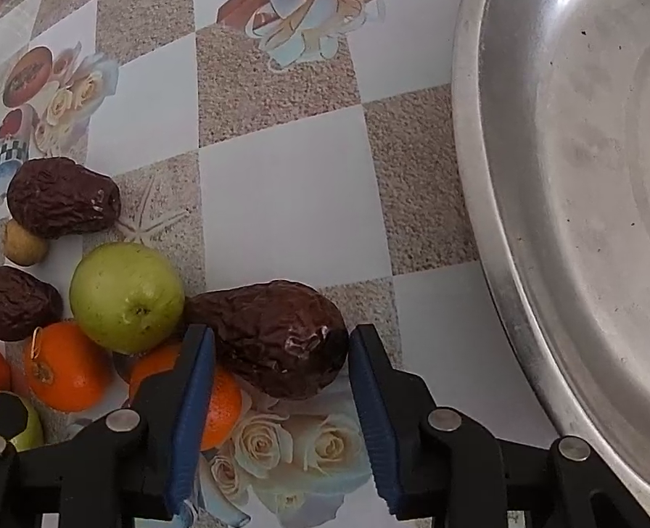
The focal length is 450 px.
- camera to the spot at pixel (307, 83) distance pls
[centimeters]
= 15.7
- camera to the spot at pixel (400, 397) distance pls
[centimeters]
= 8.9
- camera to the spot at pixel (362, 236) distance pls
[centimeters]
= 14.3
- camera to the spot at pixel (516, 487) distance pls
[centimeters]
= 6.9
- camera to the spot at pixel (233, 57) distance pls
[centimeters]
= 16.8
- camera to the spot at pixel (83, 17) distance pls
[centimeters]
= 20.5
